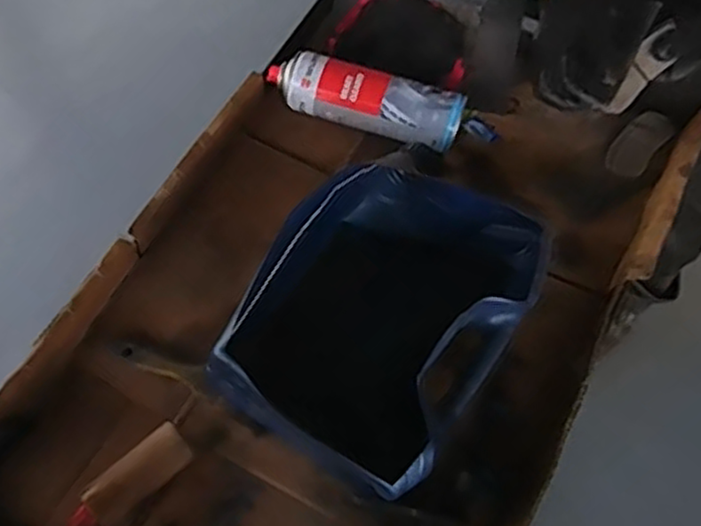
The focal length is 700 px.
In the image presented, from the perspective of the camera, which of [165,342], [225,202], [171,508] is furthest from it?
[225,202]

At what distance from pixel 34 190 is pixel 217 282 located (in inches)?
56.08

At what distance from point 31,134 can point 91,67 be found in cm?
27.2

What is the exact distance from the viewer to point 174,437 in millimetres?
616

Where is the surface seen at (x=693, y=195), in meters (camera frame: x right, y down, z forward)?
(0.526, -0.100, 1.163)

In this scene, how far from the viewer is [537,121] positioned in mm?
865

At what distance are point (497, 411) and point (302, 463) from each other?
0.198 metres

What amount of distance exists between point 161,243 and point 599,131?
513 mm

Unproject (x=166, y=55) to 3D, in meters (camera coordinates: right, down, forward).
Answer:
(-0.550, -0.610, 2.079)

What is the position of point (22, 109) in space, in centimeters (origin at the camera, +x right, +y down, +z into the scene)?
(-93.4, -43.5, 194.0)

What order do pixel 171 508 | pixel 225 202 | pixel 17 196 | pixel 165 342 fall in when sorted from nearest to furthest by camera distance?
pixel 171 508
pixel 165 342
pixel 225 202
pixel 17 196

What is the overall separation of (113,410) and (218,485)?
127mm

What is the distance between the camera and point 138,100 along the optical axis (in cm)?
204.2

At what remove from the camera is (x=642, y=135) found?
85.1 centimetres

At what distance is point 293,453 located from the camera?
65.2cm

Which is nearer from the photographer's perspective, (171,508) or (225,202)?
(171,508)

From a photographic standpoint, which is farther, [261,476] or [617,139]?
[617,139]

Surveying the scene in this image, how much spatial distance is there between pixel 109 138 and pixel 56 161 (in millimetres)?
166

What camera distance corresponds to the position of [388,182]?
0.741 meters

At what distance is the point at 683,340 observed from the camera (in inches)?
73.29

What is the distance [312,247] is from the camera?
0.740 metres

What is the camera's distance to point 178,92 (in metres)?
2.065

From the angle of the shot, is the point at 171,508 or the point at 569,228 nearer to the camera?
the point at 171,508
